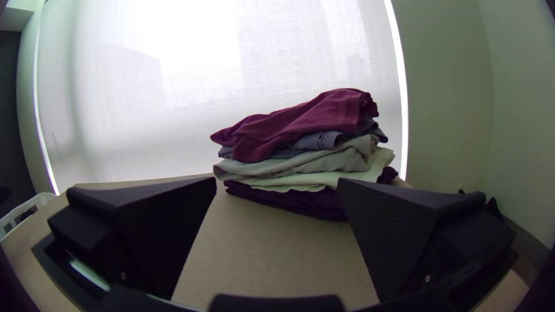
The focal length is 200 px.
pixel (x=391, y=38) z-depth - 23.4 inches
pixel (x=419, y=114) z-depth - 23.7 inches
pixel (x=117, y=115) z-depth - 22.2 inches
pixel (x=244, y=165) z-depth - 14.1 inches
pixel (x=280, y=112) z-depth - 13.9 inches
pixel (x=226, y=166) z-depth - 14.8 inches
